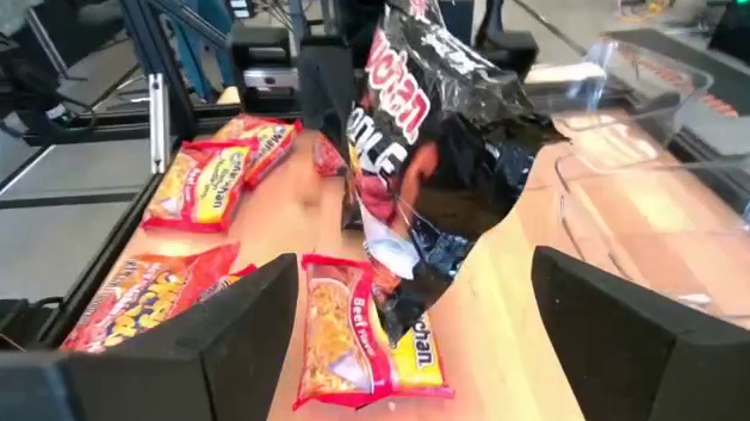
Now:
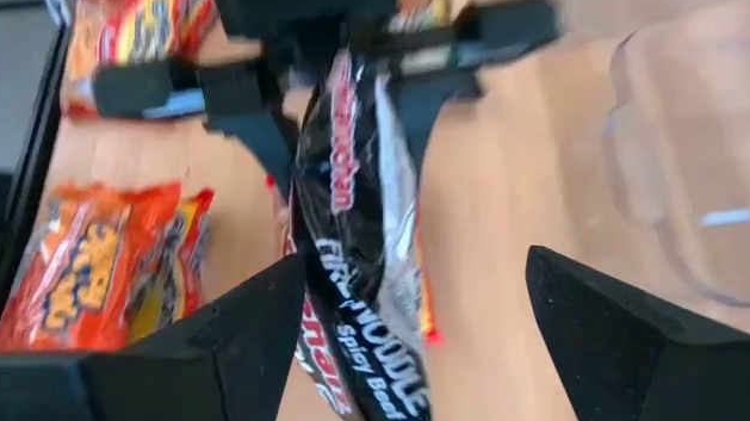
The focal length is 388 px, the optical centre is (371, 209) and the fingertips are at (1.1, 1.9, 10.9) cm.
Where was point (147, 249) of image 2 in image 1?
[206, 287]
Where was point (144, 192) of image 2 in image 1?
[210, 252]
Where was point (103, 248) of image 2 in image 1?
[168, 288]
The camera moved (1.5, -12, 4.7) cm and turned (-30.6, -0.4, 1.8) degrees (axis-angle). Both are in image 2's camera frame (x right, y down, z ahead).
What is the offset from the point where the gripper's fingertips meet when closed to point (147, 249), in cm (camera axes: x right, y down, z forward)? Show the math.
Same point in image 1: (206, 287)
Lens distortion: small
Corrected for the turn = (206, 287) rotated by (30.6, 0.4, -1.8) degrees = (203, 79)
Shift in y = 79 - 249 = -170 px
Pixels from centre = 79 - 209 = -130 px
Depth = (focal length * move down - pixels from centre * move ahead) / shift = (388 * (-12) - (-130) * 4.7) / (-170) = (-4656 - (-611)) / (-170) = -4045 / (-170) = 23.8 cm
Right of the camera ≈ -13.9 cm
Down from the camera ≈ 2.5 cm
Offset = (right, down, depth) - fingertips = (-13.9, 2.5, 23.8) - (1.1, 1.9, 10.9) = (-15.0, 0.6, 12.9) cm
Between the fingers? no
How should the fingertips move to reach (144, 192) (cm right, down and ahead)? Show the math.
Same point in image 1: (210, 252)
Lens distortion: small
Corrected for the turn = (210, 252) rotated by (30.6, 0.4, -1.8) degrees = (198, 40)
Shift in y = 40 - 192 = -152 px
Pixels from centre = 40 - 209 = -169 px
Depth = (focal length * move down - pixels from centre * move ahead) / shift = (388 * (-12) - (-169) * 4.7) / (-152) = (-4656 - (-794.3)) / (-152) = -3861.7 / (-152) = 25.4 cm
Right of the camera = (x - centre x) * depth / focal length = (144 - 371) * 25.4 / 388 = -14.9 cm
Down from the camera = (y - centre y) * depth / focal length = (192 - 209) * 25.4 / 388 = -1.1 cm
Offset = (right, down, depth) - fingertips = (-14.9, -1.1, 25.4) - (1.1, 1.9, 10.9) = (-16.0, -3.0, 14.5) cm
Between the fingers? no
